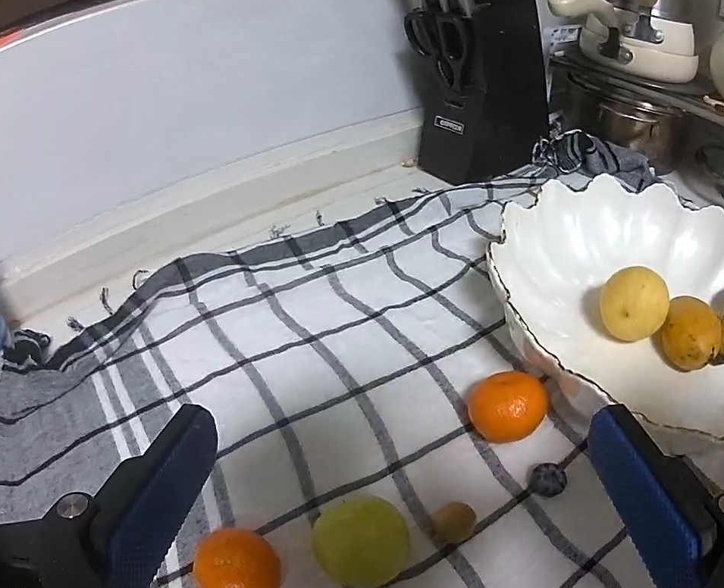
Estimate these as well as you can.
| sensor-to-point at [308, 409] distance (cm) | 30 |
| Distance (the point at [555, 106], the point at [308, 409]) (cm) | 54 |
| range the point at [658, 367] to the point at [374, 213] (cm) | 30 |
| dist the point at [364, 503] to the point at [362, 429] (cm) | 8 |
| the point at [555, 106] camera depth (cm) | 58 |
